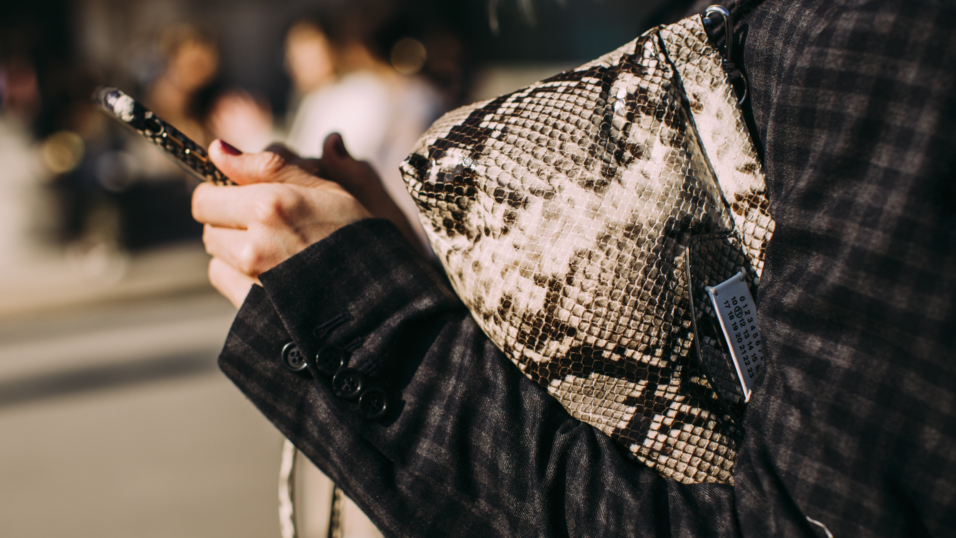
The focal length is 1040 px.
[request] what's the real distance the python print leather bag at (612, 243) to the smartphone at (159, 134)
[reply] Measured point to point, the python print leather bag at (612, 243) and the smartphone at (159, 134) are 271 millimeters apart.
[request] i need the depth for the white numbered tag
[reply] Seen from the camera, the white numbered tag lies at a depth of 550 millimeters.
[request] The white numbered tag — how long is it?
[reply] Taking its longest dimension, the white numbered tag measures about 65 millimeters.
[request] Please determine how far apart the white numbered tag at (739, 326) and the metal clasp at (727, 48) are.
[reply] The real-world distance between the white numbered tag at (739, 326) and the metal clasp at (727, 48) is approximately 150 millimeters.
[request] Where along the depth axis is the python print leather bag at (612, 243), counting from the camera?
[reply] The distance between the lens and the python print leather bag at (612, 243) is 536 millimeters.
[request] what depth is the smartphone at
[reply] The distance between the camera and the smartphone comes out to 610 millimeters.
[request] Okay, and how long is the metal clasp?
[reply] In real life, the metal clasp is about 54 millimeters long.
